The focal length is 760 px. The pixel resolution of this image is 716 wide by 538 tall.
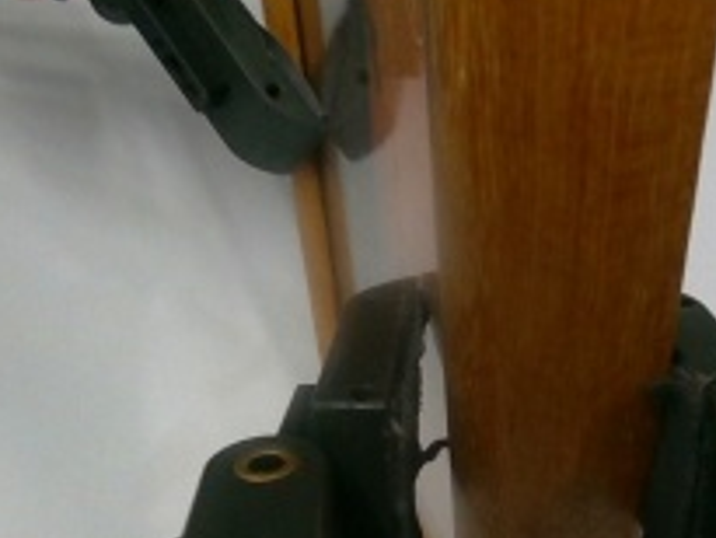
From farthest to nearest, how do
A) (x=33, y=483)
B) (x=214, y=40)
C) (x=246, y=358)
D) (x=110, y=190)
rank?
1. (x=110, y=190)
2. (x=246, y=358)
3. (x=33, y=483)
4. (x=214, y=40)

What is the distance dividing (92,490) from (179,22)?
0.397ft

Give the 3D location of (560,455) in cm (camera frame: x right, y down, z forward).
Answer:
(2.2, 2.0, 7.9)

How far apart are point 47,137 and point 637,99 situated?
257 mm

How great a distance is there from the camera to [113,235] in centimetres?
25.5

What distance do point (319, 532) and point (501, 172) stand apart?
0.034 meters

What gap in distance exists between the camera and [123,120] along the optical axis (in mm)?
288

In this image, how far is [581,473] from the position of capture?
8.0 cm

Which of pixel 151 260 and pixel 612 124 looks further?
pixel 151 260

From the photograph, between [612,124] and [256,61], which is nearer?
[612,124]

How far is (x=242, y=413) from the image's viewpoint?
8.49 inches

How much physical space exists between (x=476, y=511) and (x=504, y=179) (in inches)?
1.57

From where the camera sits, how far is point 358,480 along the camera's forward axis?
73 mm

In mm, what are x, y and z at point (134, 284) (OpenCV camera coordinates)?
(-68, 5, 243)

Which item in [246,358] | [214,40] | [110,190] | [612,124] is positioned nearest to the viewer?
[612,124]

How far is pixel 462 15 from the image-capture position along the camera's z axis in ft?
0.200

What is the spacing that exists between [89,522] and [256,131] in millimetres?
112

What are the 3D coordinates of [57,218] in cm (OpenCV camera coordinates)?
(-9.6, -1.6, 25.9)

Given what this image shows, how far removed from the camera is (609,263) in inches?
2.74

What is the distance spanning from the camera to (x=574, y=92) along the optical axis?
0.062m

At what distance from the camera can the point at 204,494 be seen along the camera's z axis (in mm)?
67

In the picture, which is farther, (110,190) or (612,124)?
(110,190)
